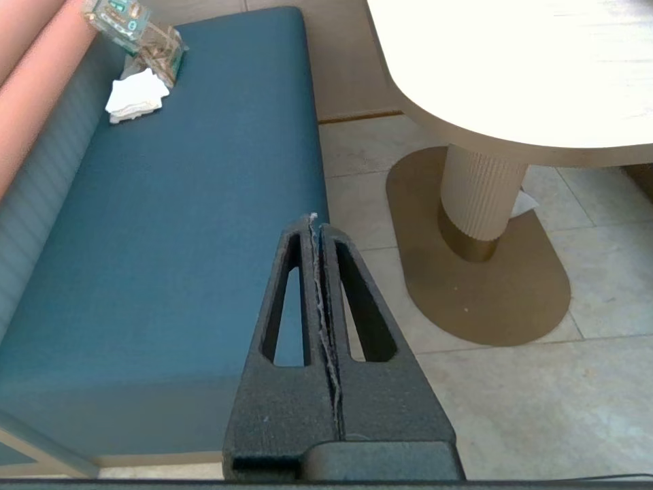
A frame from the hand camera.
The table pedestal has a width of 16.3 in.
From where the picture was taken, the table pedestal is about 45.7 in away.
